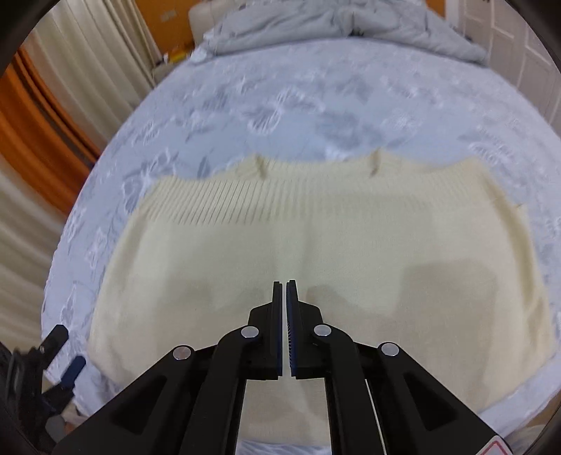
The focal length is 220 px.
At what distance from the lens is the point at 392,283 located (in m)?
0.153

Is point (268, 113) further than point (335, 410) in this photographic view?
Yes

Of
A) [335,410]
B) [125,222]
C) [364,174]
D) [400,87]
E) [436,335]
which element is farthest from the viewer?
[400,87]

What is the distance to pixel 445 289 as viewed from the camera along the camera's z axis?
138 millimetres

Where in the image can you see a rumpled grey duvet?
[333,25]

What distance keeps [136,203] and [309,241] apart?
0.923ft

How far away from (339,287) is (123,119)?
1.663m

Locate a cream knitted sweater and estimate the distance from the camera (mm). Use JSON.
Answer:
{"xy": [315, 227], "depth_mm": 190}

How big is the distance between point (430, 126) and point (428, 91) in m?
0.169

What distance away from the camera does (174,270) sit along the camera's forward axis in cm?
18.8

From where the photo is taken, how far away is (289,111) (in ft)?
1.059

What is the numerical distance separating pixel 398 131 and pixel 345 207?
0.582ft

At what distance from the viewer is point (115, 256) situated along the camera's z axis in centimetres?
20.1

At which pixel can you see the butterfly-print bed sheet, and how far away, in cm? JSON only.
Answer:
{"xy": [281, 98], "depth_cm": 35.2}

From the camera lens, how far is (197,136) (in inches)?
13.39

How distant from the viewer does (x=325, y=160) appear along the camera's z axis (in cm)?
25.2

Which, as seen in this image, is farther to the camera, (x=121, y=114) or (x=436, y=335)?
(x=121, y=114)

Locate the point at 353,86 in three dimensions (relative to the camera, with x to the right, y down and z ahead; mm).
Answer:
(142, -296, 340)

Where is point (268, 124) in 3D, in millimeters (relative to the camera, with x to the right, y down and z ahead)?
(-21, -178, 314)

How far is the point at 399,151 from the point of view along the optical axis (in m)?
0.239
